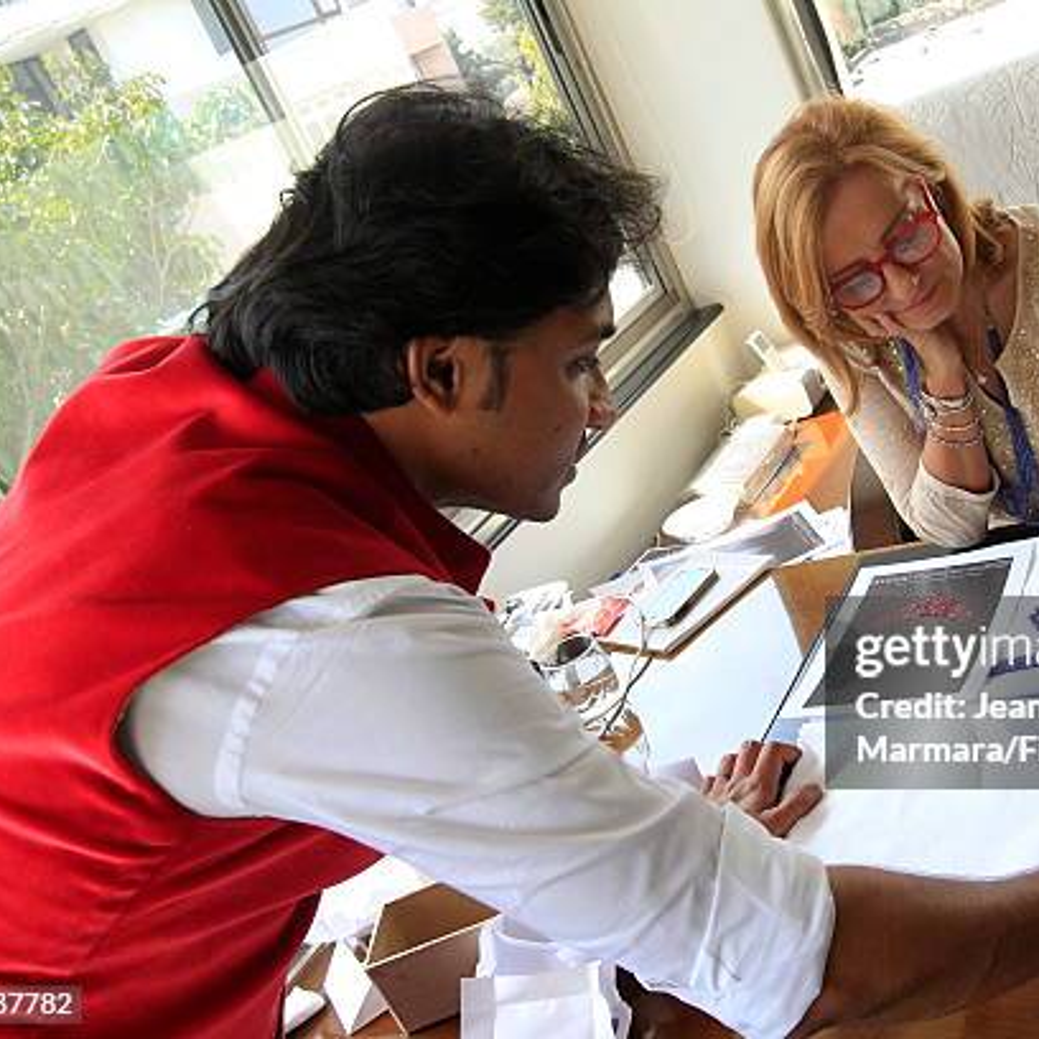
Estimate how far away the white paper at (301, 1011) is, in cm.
117.4
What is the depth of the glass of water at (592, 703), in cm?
142.3
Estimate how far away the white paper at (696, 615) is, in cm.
162.6
